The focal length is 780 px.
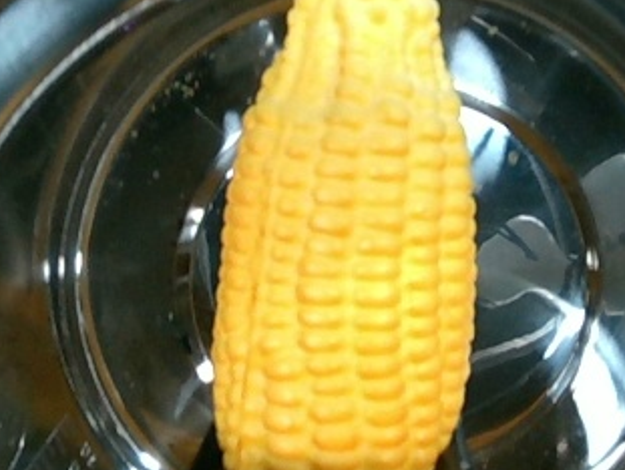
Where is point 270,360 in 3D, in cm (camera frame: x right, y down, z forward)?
(-0.6, 1.9, 12.4)

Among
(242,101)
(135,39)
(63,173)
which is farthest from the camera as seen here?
(242,101)

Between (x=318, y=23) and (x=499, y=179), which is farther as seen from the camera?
(x=499, y=179)

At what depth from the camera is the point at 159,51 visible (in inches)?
7.76

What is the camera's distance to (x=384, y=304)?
120 mm

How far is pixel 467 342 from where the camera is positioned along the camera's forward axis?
5.14 inches

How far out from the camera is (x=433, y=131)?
11.7 cm

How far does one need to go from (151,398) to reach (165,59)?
0.110 metres

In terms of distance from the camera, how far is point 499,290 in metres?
0.277

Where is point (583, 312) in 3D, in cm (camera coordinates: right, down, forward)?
(9.5, 2.7, 26.9)

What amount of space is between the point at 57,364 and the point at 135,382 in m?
0.027

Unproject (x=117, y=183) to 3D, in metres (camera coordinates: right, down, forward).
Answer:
(-0.056, -0.015, 0.231)

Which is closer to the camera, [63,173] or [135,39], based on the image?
[135,39]

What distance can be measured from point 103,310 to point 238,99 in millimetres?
75

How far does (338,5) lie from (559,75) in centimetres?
15.9

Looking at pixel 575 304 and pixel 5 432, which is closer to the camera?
pixel 5 432

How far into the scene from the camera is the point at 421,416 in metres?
0.127

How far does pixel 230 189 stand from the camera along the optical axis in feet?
0.420

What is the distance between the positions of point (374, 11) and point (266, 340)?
0.175ft

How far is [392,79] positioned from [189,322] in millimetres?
160

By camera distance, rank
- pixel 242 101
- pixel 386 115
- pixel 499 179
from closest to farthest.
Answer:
pixel 386 115
pixel 242 101
pixel 499 179

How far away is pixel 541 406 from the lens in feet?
0.907

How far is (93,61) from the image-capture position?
6.57 inches
